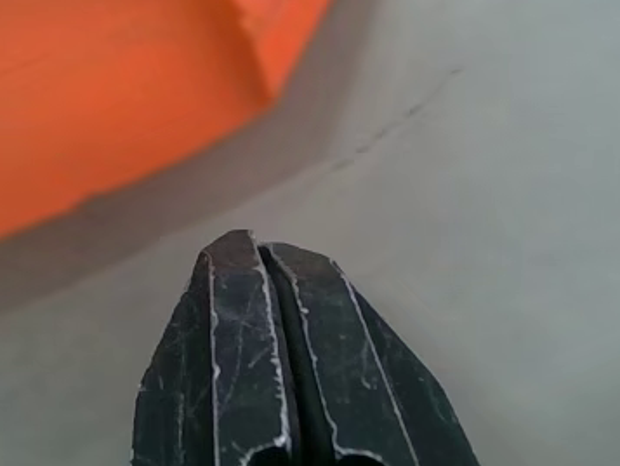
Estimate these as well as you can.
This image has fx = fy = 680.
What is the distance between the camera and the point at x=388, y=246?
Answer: 0.115m
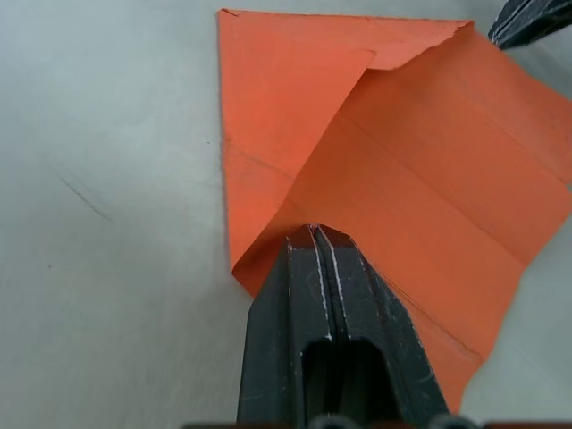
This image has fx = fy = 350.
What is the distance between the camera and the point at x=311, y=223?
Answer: 0.100m
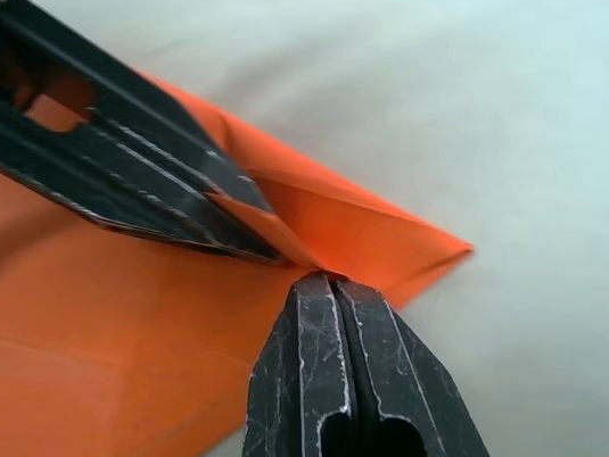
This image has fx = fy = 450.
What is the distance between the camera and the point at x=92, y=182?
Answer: 0.090m
